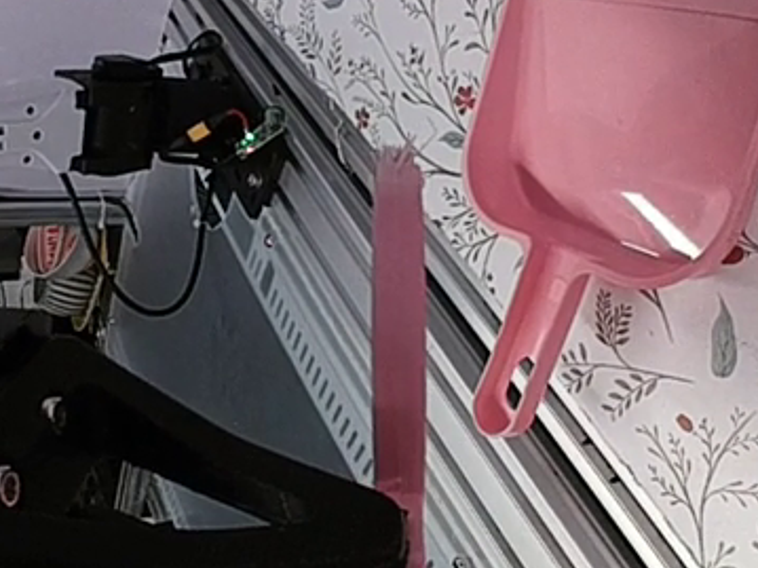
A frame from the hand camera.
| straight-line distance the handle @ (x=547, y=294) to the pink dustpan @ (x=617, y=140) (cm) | 7.2 |
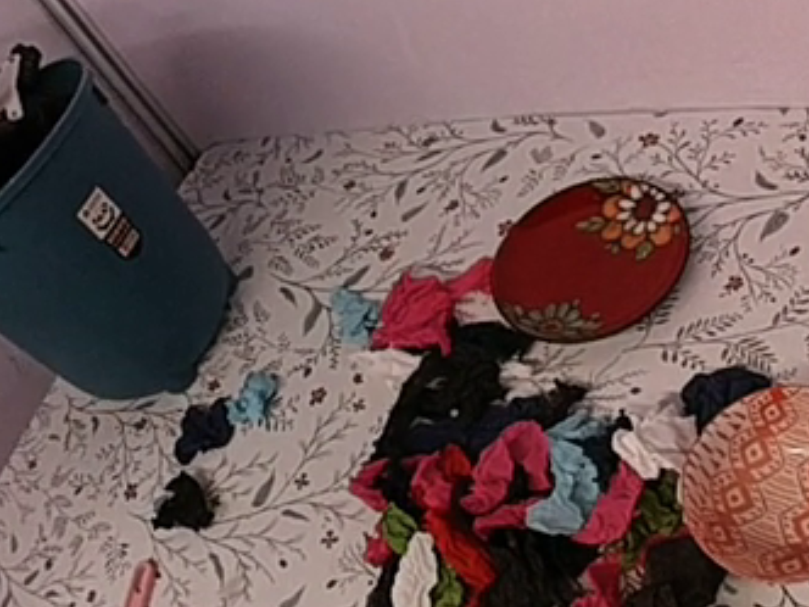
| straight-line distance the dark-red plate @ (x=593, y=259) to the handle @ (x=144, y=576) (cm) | 44.9 |
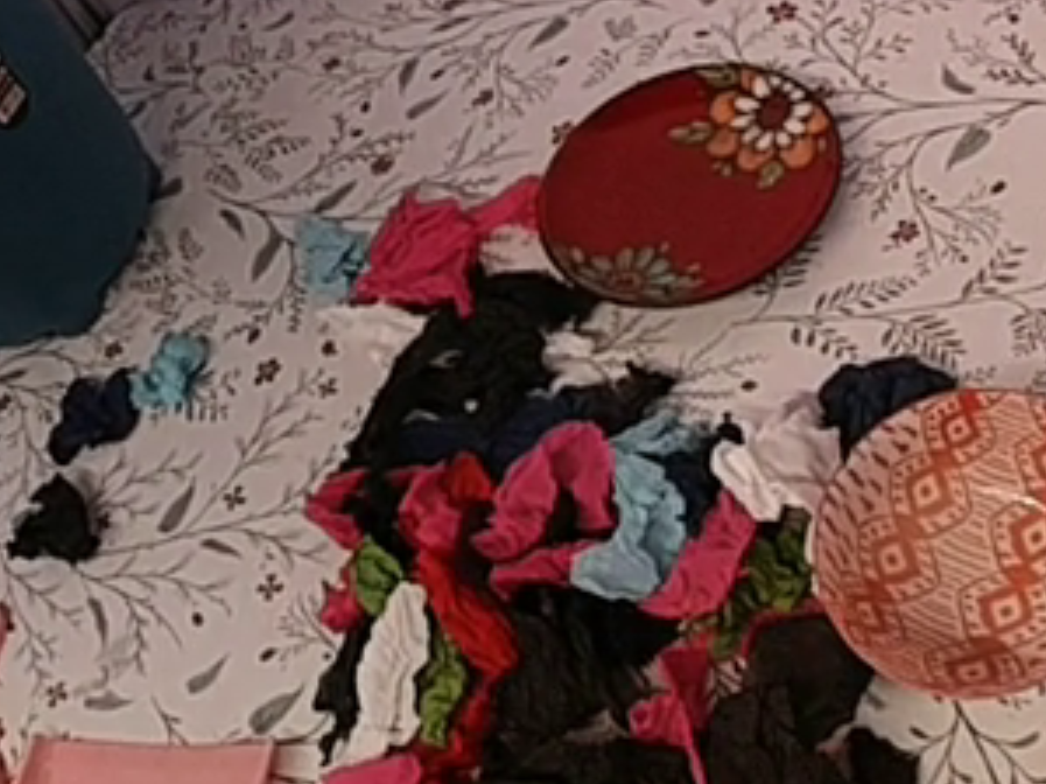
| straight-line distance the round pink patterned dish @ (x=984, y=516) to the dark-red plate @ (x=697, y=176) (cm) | 24.0 |
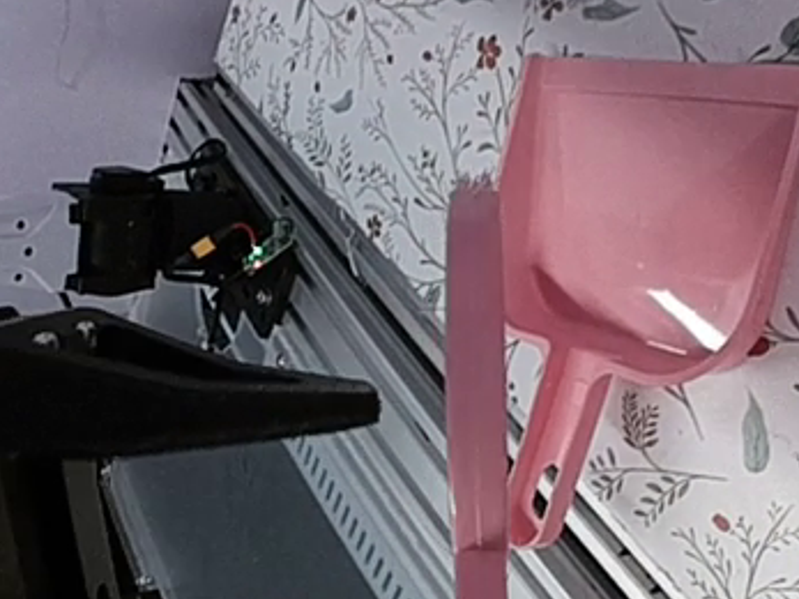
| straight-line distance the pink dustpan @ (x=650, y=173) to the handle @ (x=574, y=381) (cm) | 8.9 |
